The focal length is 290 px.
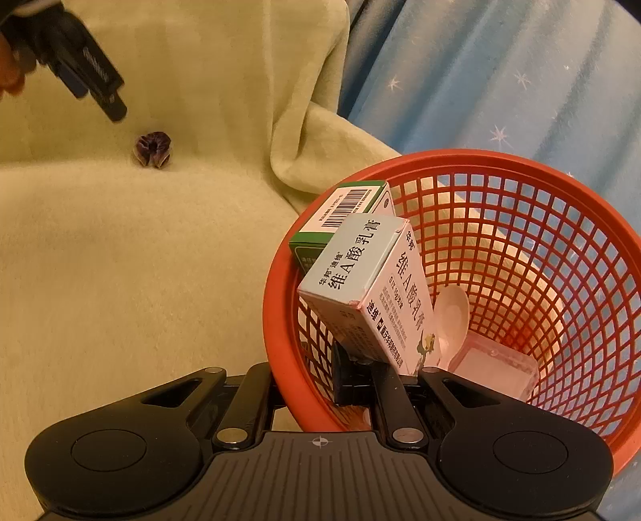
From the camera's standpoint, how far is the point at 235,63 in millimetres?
351

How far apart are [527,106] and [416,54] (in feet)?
0.710

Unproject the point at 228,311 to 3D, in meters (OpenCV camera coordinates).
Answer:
(-0.084, 0.030, 0.275)

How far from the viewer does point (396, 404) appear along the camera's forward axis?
70 millimetres

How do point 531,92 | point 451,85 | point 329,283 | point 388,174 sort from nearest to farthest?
point 329,283, point 388,174, point 531,92, point 451,85

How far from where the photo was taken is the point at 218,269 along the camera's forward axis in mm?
305

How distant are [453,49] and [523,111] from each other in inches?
6.34

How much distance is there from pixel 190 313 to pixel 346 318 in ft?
0.663

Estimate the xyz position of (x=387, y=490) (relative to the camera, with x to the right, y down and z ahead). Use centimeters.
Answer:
(1.2, 3.6, 4.2)

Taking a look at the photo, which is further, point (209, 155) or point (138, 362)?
point (209, 155)

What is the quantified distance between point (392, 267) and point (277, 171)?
44.6cm

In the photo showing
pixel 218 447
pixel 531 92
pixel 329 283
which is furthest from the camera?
pixel 531 92

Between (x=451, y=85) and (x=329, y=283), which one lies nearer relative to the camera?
(x=329, y=283)

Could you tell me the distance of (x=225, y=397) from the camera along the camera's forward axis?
0.080 metres

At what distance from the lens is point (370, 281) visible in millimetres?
87

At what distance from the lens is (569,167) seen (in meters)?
0.337

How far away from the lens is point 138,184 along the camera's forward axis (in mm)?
324

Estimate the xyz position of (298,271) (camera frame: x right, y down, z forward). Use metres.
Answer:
(-0.008, -0.003, 0.119)

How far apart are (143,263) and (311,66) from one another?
366mm

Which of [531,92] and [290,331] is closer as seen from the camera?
[290,331]

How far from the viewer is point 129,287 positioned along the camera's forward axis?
231 millimetres

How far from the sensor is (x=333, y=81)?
0.403 meters

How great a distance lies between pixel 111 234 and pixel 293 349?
0.868 ft
